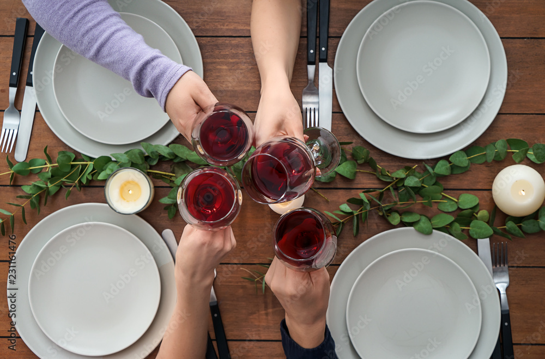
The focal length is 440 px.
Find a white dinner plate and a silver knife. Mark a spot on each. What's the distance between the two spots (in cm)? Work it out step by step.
White dinner plate: pixel (110, 92), depth ≈ 70.2 cm
Silver knife: pixel (28, 104), depth ≈ 71.4 cm
Gap in the image plane ≈ 14.1 cm
Depth gap = 71.4 - 70.2 = 1.2 cm
Total distance = sqrt(gap in the image plane^2 + depth gap^2) = sqrt(14.1^2 + 1.2^2) = 14.2 cm
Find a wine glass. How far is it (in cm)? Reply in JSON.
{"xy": [289, 165], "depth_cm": 51.5}
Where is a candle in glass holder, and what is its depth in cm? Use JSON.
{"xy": [128, 190], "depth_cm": 68.9}
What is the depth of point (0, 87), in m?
0.721
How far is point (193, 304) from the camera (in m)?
0.609
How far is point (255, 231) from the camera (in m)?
0.701
